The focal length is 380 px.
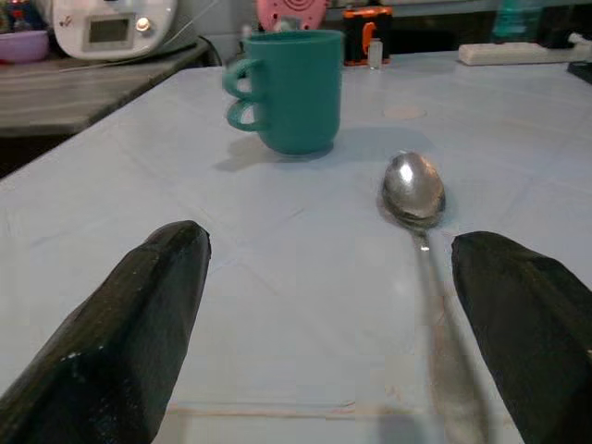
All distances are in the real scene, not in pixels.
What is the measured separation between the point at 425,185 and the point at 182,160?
216 millimetres

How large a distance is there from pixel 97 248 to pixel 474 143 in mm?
307

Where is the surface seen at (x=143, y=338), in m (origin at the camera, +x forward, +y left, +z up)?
(0.064, 0.025, -0.020)

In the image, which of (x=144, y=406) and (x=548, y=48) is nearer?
(x=144, y=406)

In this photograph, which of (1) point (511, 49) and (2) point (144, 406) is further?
(1) point (511, 49)

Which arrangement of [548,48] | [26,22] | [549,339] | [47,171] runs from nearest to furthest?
[549,339] < [47,171] < [548,48] < [26,22]

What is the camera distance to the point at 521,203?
242mm

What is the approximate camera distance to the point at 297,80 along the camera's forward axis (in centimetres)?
27.8

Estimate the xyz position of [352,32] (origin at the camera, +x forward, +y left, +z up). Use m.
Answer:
(0.626, -0.100, 0.308)

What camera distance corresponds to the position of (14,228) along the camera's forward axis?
259mm

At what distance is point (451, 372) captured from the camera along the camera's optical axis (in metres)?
0.145

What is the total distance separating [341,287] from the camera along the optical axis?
188mm

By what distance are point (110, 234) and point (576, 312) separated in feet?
0.802

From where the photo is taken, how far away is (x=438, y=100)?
448 millimetres

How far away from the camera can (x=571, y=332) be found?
60 mm

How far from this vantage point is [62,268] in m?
0.216

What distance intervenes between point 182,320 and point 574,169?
0.309 m

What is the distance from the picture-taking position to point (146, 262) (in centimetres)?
7.3

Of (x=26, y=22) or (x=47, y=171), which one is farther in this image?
(x=26, y=22)

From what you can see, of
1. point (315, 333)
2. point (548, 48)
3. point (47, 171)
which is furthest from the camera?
point (548, 48)

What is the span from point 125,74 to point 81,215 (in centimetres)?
56.7

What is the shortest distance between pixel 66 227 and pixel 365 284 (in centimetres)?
20.3

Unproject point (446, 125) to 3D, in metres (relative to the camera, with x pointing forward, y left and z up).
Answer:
(0.372, -0.152, 0.091)
